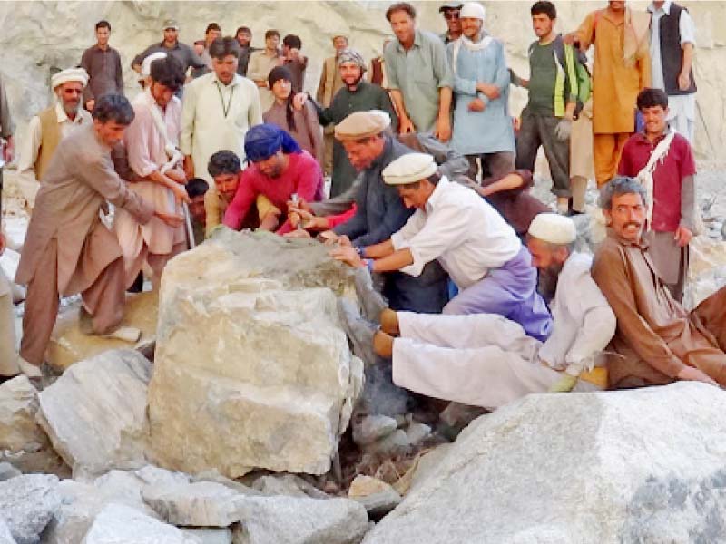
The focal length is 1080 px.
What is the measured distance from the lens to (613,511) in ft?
10.6

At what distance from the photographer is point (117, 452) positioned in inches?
214

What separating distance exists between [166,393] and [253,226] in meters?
1.72

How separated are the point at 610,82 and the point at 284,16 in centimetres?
928

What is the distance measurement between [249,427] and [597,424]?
1960 millimetres

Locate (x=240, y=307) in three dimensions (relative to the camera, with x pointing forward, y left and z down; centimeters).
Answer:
(520, 59, 17)

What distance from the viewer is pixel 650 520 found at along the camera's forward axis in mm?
3262

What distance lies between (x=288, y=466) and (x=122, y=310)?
8.16ft

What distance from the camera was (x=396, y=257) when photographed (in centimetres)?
533

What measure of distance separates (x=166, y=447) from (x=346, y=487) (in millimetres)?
927

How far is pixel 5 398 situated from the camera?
19.0ft

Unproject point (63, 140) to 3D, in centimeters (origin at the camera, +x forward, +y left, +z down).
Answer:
(645, 179, -79)

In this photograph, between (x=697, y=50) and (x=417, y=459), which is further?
(x=697, y=50)

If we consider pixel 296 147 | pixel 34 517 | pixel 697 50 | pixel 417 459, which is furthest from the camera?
pixel 697 50

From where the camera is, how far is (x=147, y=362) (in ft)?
19.6

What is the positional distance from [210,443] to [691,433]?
2.37 meters

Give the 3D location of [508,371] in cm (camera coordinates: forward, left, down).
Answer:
(500, -68, 46)

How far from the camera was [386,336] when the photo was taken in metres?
5.20

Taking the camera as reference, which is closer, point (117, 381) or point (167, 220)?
point (117, 381)

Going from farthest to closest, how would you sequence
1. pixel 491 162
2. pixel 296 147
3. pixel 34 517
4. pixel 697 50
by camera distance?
pixel 697 50 → pixel 491 162 → pixel 296 147 → pixel 34 517

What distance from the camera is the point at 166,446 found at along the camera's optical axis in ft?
17.3

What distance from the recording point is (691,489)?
3369mm

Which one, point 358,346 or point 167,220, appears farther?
point 167,220
